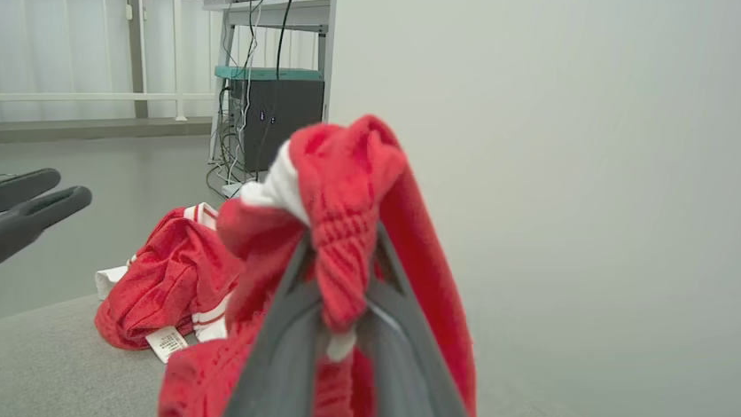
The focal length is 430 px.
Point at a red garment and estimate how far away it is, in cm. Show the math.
Pixel: (181, 274)
Edge pixels: (130, 263), (197, 312)
Apparent span = sqrt((197 - 130)^2 + (312 - 263)^2) = 83 px
Real span: about 7.3 cm
Depth = focal length * real span / apparent span = 430 * 7.3 / 83 = 37.8 cm
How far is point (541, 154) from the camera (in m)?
0.617
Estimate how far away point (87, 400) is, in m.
0.317
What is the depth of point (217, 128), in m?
2.124
